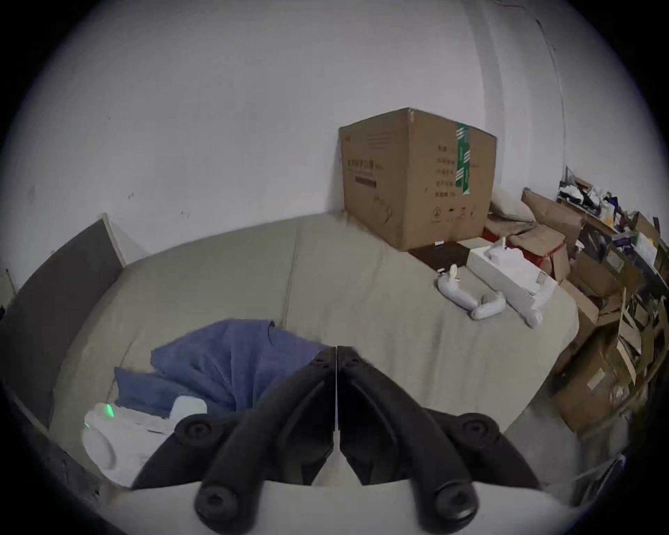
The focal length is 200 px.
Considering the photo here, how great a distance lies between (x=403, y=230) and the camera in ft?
2.132

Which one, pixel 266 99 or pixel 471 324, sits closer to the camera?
pixel 471 324

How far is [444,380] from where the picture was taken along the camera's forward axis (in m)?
0.282

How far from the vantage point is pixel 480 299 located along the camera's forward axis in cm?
44.2

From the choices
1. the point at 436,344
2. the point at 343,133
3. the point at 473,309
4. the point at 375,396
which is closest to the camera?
the point at 375,396

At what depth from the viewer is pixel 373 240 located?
29.97 inches

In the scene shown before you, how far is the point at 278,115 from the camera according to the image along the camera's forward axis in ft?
2.574

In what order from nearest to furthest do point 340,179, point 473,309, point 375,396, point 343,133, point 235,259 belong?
point 375,396 < point 473,309 < point 235,259 < point 343,133 < point 340,179

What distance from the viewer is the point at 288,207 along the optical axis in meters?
1.054

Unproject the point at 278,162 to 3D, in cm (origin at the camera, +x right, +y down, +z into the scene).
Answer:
(-29.2, -55.0, 91.8)

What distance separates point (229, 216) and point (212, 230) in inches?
5.12

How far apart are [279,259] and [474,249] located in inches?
26.15

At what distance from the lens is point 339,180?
1.077 meters

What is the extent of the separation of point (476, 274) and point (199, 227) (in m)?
1.291

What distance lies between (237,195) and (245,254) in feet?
1.394

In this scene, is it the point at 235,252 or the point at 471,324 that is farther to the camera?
the point at 235,252

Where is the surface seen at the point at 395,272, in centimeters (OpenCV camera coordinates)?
(18.1, 1.5, 56.9)

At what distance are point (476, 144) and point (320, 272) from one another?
2.546 feet

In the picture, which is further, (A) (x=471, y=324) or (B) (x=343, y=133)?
(B) (x=343, y=133)

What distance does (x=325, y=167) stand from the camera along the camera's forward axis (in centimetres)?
101.1

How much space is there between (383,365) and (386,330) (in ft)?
0.287

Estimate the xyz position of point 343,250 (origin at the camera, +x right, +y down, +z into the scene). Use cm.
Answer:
(3.1, -6.2, 70.1)

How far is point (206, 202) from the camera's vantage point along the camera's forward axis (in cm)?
87.7
